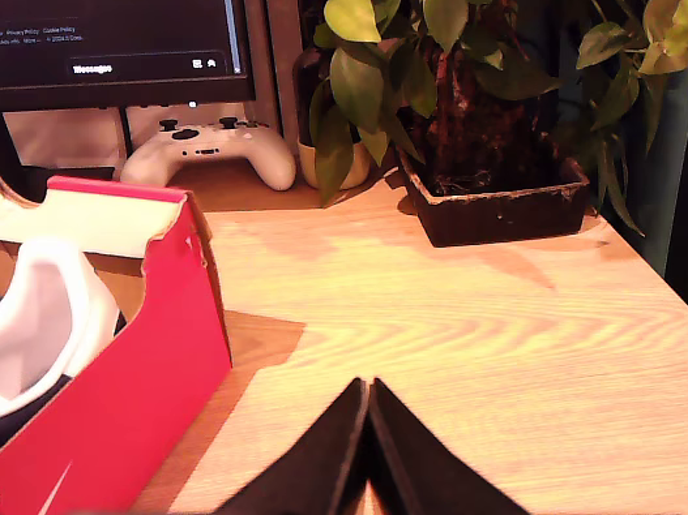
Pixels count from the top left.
Operator: Can you tell how far the potted plant at [492, 125] is from the camera? Answer in a sentence.
Robot: The potted plant at [492, 125] sits 19.0 inches from the camera.
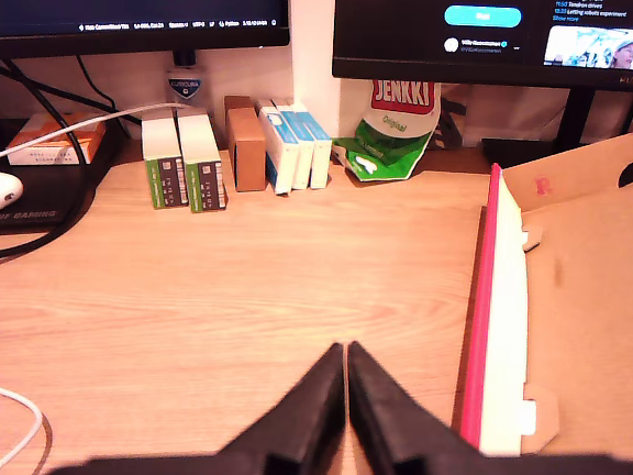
Operator: Can you tell how far the spot at pixel [437, 67] is from the camera? Answer in a sentence.
Robot: The spot at pixel [437, 67] sits 18.5 inches from the camera.
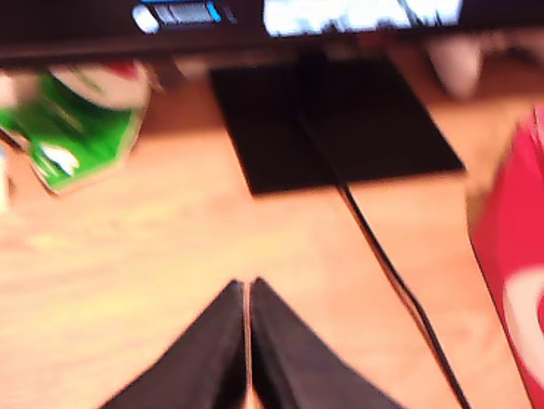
Operator: Can you tell how far the green packet at [74, 133] is from the camera? Answer in a sentence.
Robot: The green packet at [74, 133] sits 21.3 inches from the camera.
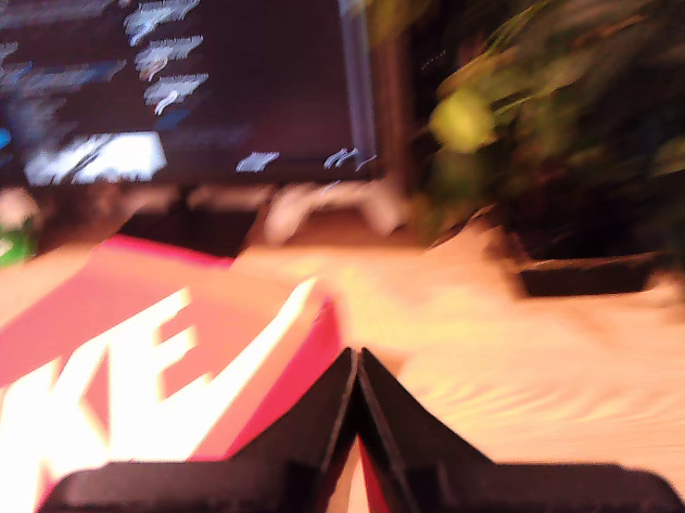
Operator: Can you tell how far the spot at pixel [612, 422] is from the camera? Answer in a sentence.
Robot: The spot at pixel [612, 422] sits 13.8 inches from the camera.
